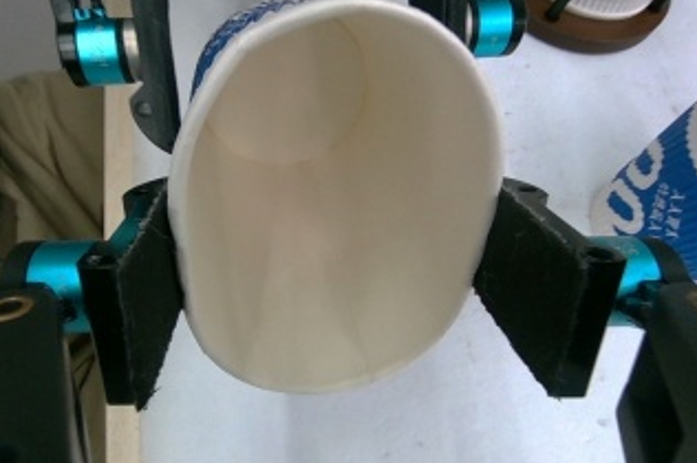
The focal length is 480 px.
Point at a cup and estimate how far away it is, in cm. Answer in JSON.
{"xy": [334, 181], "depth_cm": 15.6}
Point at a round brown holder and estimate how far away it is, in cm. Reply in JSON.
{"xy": [581, 34], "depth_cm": 26.7}
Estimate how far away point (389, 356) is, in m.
0.115
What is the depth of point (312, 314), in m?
0.125
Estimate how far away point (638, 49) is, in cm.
28.1
